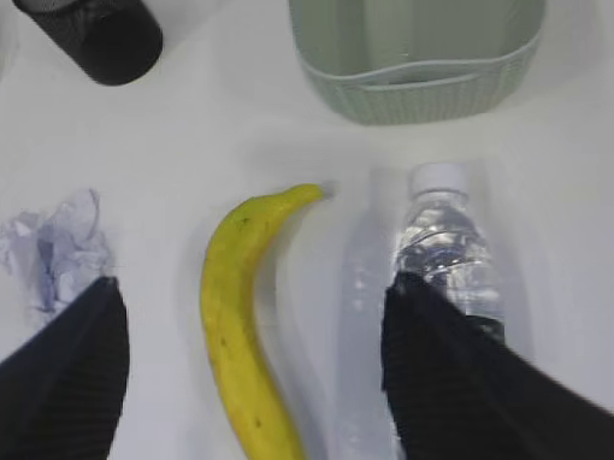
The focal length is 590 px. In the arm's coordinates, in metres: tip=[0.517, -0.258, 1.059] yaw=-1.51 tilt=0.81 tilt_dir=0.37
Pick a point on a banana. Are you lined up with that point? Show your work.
Banana: at (255, 407)
Going straight down, the gripper lands at: (377, 347)
Offset right in the image ≈ -0.069 m
Offset up in the image ≈ -0.034 m
Image right, in the arm's axes = (cos(yaw), sin(yaw)) = (cos(-1.51), sin(-1.51)) = (0.061, -0.998)
Image up, in the arm's axes = (-sin(yaw), cos(yaw)) = (0.998, 0.061)
Move = offset right × image right + offset up × image up = -0.069 × (0.061, -0.998) + (-0.034) × (0.998, 0.061) = (-0.038, 0.067) m
New position = tip + move = (0.517, -0.258) + (-0.038, 0.067) = (0.479, -0.191) m
Distance to move = √((-0.038)² + 0.067²) = 0.077 m
Lined up (within 0.02 m)? 0.077 ≥ 0.02, so no
